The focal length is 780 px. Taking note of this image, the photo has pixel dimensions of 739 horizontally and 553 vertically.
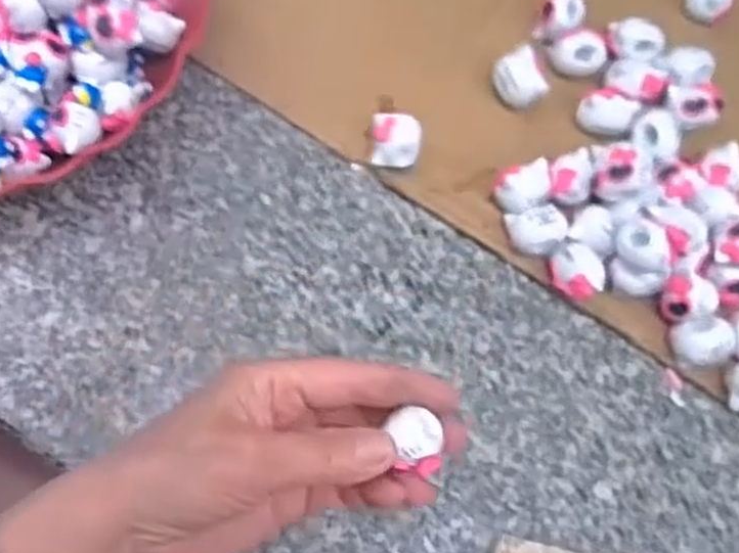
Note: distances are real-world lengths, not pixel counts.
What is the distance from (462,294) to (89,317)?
0.595ft

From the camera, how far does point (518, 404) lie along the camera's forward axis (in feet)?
1.270

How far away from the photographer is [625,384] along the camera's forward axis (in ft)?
1.321

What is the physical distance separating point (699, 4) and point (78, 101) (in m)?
0.332

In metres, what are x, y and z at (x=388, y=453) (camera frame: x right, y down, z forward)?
(0.005, 0.066, 0.293)

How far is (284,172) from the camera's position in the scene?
391mm

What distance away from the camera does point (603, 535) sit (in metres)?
0.380

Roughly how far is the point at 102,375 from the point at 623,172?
25.8 centimetres

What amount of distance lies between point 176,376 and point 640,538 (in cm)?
22.5

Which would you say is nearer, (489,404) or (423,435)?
(423,435)

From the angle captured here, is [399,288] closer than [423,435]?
No

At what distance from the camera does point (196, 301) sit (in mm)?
363

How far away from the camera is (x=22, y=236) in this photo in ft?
1.146

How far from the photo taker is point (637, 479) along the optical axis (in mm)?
392

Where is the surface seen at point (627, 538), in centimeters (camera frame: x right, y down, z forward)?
(11.3, 12.0, 38.3)

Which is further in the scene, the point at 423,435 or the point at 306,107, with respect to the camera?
the point at 306,107

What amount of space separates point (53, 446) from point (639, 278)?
280 millimetres

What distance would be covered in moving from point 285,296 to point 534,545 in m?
0.157

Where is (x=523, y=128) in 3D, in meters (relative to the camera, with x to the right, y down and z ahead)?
(0.075, -0.076, 0.424)

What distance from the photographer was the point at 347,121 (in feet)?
1.318

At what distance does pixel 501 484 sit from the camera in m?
0.375
